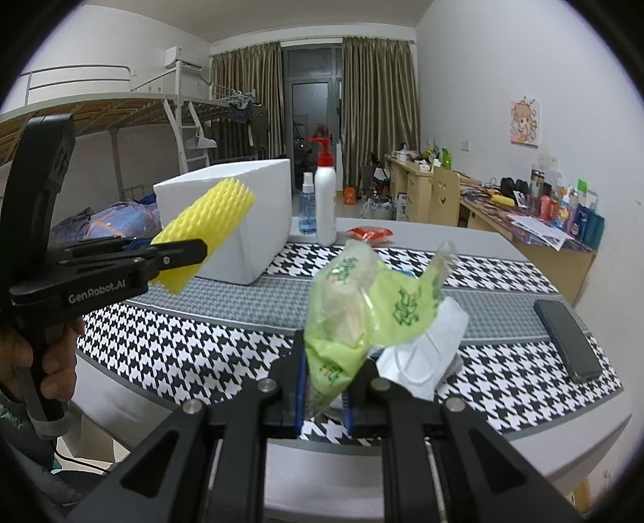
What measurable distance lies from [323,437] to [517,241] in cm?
71.9

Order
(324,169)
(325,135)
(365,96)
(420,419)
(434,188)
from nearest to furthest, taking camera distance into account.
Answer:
(420,419)
(324,169)
(434,188)
(365,96)
(325,135)

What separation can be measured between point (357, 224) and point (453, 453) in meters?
0.519

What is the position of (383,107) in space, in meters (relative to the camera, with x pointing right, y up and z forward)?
(0.854, 2.363, 2.828)

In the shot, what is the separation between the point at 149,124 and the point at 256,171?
2.925 meters

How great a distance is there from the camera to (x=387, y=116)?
2.899m

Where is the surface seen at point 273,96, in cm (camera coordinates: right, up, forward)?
(-72.7, 259.4, 285.5)

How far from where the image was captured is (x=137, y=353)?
213 millimetres

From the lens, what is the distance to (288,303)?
0.300 metres

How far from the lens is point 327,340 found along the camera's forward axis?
81 mm

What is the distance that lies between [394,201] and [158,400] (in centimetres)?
263.5

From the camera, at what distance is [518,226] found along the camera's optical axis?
23.51 inches

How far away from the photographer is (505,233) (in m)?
0.599

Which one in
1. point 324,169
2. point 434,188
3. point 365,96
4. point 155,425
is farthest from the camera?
point 365,96

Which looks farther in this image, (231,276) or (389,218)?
(389,218)

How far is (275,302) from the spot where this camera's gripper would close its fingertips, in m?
0.183

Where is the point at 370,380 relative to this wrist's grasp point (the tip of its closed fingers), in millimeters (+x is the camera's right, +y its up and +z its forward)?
(16, -3, -46)

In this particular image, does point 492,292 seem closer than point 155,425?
No

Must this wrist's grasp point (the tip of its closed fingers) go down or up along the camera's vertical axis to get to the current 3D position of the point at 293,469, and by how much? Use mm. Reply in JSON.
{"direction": "down", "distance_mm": 102}

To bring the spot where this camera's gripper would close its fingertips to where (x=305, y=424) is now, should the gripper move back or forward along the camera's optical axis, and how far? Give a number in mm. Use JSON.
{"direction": "forward", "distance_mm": 39}

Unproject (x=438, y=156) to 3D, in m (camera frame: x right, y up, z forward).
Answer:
(1.282, 1.301, 2.286)

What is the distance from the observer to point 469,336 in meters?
0.240

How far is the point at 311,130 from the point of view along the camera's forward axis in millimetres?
3272

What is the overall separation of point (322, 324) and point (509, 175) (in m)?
1.705

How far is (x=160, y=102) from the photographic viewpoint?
124.2 centimetres

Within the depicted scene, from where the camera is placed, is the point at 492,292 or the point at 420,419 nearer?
the point at 420,419

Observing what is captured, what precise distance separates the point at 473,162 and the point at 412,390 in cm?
210.7
